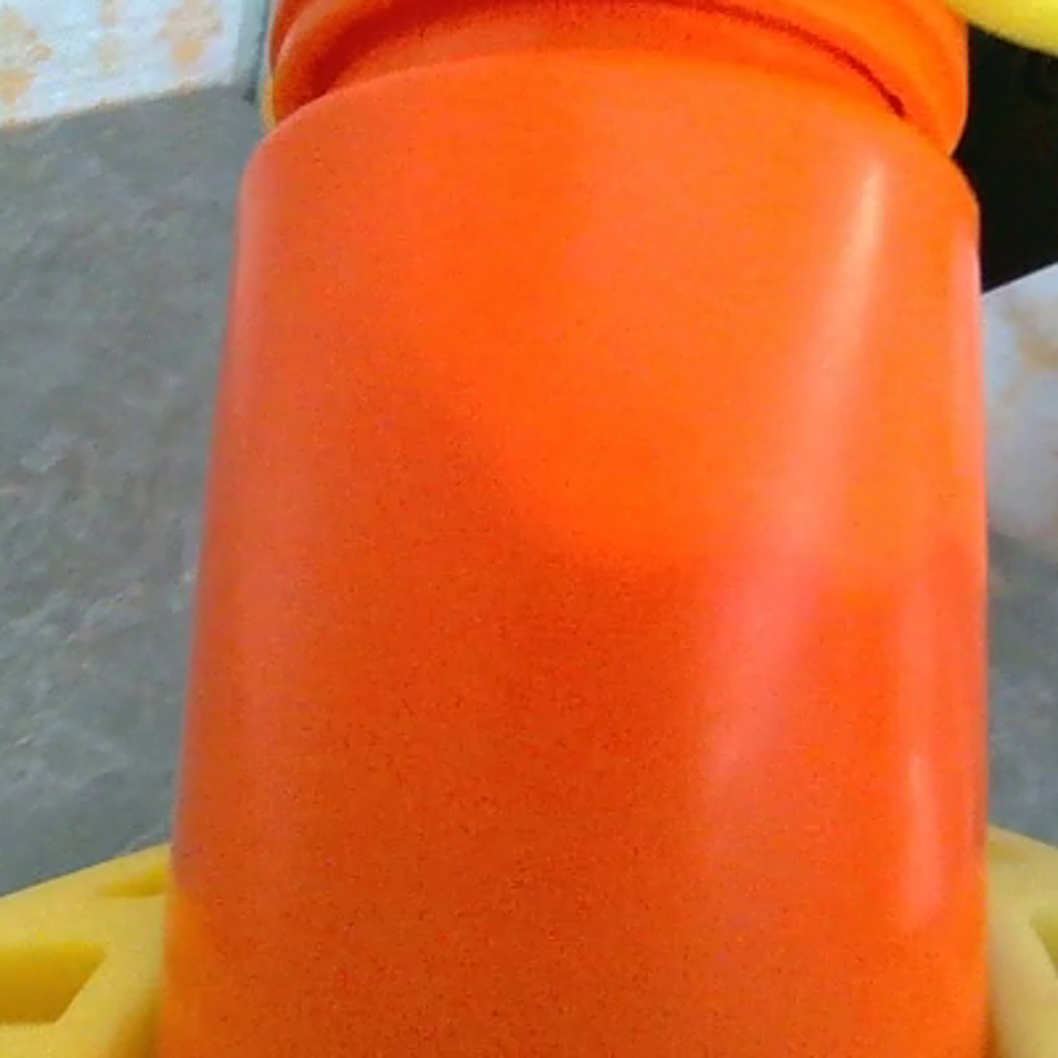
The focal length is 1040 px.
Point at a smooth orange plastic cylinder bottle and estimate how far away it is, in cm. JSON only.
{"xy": [580, 808], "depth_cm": 5.2}
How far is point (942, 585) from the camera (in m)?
0.06
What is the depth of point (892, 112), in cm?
6.6
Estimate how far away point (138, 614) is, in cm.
36.2
